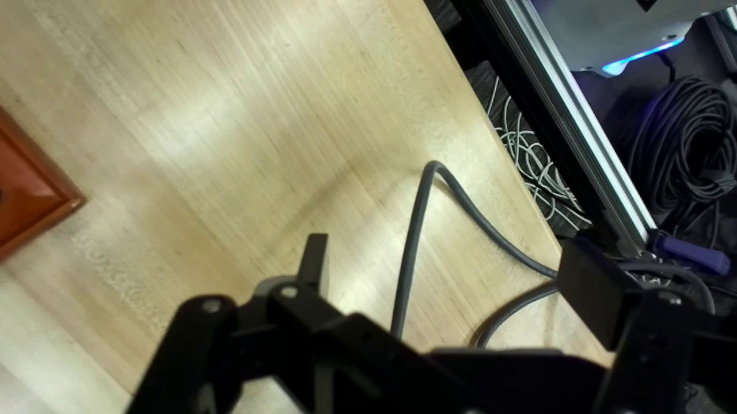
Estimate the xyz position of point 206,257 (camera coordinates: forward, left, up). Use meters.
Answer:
(0.223, 0.086, -0.027)

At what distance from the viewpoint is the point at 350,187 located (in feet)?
0.820

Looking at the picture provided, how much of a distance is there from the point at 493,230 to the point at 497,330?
0.235 ft

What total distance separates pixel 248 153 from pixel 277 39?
64 mm

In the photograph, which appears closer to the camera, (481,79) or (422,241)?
(422,241)

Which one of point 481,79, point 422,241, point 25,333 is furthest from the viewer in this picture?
point 481,79

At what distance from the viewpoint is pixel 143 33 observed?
208 millimetres

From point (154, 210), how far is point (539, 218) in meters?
0.247

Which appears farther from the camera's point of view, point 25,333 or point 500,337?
point 500,337

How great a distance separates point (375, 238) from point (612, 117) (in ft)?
1.184

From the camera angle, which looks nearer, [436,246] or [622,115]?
[436,246]

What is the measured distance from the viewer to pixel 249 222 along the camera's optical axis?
230mm

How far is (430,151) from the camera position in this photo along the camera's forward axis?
267 millimetres

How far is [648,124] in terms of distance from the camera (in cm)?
44.8

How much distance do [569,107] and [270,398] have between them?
37.0 centimetres

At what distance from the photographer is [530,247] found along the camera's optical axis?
300mm

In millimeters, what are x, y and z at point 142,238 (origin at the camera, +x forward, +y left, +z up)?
(211, 113, -16)

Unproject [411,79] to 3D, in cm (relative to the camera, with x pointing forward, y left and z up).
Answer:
(26.0, -2.6, 7.9)

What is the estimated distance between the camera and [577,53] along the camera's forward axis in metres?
0.409

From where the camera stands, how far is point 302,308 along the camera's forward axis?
0.349 feet

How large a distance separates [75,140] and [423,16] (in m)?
0.201

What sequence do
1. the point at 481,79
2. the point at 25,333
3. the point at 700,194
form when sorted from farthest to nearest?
1. the point at 481,79
2. the point at 700,194
3. the point at 25,333

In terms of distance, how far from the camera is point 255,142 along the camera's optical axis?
0.229 metres
